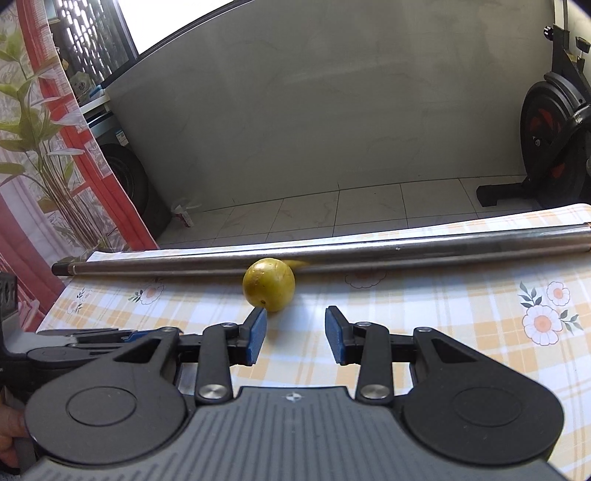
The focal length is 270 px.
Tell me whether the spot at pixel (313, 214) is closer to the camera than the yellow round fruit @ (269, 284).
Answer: no
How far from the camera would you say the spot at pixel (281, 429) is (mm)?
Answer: 44 mm
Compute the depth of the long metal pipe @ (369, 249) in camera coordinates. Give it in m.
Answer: 0.237 m
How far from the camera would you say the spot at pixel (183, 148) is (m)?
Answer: 1.337 m
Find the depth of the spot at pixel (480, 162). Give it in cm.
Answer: 100.9 cm
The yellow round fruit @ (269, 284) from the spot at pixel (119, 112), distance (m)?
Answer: 1.640 m
